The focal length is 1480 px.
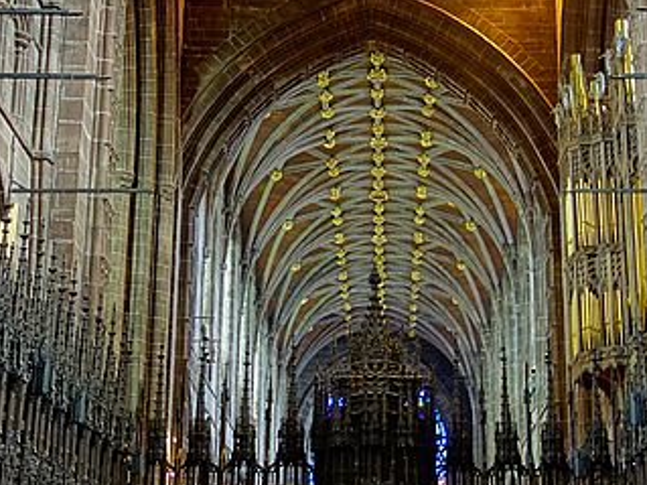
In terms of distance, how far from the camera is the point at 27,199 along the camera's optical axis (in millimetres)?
16599

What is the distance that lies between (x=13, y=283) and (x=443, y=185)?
85.4ft

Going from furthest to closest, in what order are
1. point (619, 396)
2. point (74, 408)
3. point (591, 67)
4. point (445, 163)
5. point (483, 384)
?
1. point (483, 384)
2. point (445, 163)
3. point (591, 67)
4. point (619, 396)
5. point (74, 408)

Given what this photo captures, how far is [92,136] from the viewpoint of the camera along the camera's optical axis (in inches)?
737

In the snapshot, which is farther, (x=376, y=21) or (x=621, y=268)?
(x=376, y=21)

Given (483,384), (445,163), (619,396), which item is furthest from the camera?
(483,384)

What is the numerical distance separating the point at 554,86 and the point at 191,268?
7.48 metres

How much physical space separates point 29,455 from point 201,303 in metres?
16.1

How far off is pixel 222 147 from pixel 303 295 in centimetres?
2286

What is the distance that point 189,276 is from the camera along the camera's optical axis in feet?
89.0

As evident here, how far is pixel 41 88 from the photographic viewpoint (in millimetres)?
17248

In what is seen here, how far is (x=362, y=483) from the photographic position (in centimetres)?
1848

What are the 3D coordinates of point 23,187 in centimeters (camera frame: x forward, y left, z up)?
(1630, 328, 60)

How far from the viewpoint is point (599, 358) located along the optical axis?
803 inches

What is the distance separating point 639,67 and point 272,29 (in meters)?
9.56

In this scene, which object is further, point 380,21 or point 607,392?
point 380,21

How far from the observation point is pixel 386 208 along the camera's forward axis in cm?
4196

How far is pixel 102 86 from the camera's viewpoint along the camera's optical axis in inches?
744

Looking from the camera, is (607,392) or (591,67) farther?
(591,67)

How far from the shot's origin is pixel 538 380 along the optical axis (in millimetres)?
31260

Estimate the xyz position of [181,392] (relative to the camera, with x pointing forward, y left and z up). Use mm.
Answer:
(26389, 2503, -2645)

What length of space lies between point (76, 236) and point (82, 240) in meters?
0.27

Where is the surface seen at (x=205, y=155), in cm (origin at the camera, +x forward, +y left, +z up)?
(2653, 210, 157)
